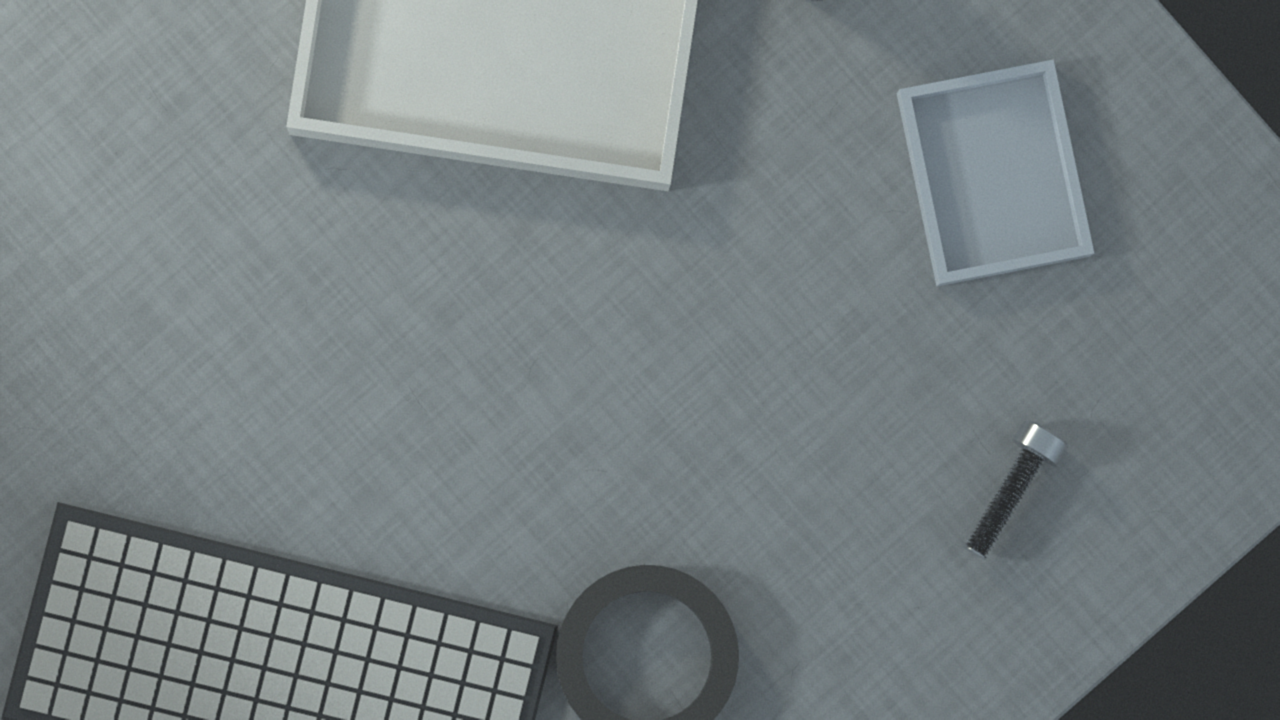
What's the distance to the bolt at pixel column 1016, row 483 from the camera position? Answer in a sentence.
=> The camera sees the bolt at pixel column 1016, row 483 at a depth of 2.21 m.
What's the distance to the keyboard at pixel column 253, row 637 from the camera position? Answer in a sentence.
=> The camera sees the keyboard at pixel column 253, row 637 at a depth of 2.19 m.
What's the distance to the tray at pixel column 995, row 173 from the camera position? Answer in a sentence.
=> The camera sees the tray at pixel column 995, row 173 at a depth of 2.25 m.
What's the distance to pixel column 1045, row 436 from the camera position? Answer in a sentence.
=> The camera sees pixel column 1045, row 436 at a depth of 2.20 m.
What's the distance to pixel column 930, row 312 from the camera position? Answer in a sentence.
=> The camera sees pixel column 930, row 312 at a depth of 2.24 m.
